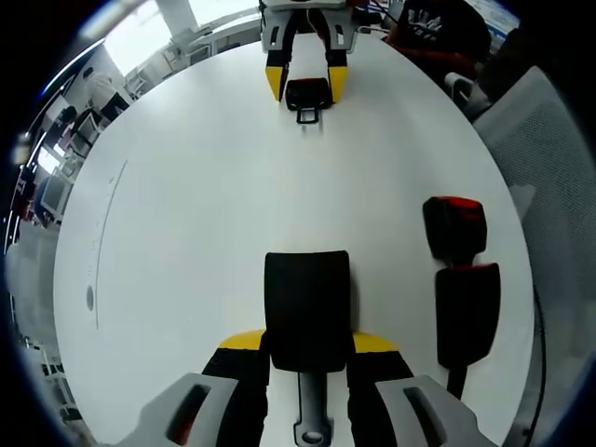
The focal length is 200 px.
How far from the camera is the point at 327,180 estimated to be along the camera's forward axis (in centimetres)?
15.8

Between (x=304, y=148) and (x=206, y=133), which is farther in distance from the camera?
(x=206, y=133)

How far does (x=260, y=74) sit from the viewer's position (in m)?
0.235

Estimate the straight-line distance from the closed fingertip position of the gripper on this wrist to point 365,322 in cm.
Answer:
3.7

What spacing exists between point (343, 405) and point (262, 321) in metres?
0.090

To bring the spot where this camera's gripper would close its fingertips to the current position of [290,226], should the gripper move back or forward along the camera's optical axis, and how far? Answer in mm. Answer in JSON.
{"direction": "forward", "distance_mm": 33}

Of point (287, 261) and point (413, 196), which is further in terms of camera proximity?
point (413, 196)

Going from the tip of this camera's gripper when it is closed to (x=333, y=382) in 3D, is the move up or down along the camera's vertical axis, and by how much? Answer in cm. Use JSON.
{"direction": "down", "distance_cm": 4.4}

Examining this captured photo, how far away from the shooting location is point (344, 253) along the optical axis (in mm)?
107

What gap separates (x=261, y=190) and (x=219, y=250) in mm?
61

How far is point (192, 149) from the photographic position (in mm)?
192

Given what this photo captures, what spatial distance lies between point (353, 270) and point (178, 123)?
318 millimetres

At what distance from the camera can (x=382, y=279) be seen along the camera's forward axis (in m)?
0.130

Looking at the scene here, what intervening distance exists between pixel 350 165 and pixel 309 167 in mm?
36

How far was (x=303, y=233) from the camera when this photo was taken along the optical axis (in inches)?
5.77

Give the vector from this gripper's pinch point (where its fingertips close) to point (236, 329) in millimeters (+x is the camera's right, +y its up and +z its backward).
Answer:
(-56, -10, -15)

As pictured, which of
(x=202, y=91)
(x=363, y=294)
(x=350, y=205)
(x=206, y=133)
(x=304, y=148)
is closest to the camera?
(x=363, y=294)

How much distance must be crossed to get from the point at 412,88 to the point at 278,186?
0.808ft

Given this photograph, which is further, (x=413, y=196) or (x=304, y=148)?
(x=304, y=148)

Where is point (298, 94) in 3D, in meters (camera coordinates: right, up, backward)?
(-0.009, 0.151, -0.169)

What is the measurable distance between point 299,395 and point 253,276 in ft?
0.316

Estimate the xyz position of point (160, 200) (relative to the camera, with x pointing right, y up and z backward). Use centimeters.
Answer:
(-16.4, 4.2, -17.6)

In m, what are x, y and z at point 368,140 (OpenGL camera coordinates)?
(0.059, 0.094, -0.167)

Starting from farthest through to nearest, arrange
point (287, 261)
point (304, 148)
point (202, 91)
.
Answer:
1. point (202, 91)
2. point (304, 148)
3. point (287, 261)

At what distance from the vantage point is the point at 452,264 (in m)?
0.117

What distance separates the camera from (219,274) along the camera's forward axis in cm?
14.4

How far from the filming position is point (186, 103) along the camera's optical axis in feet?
0.787
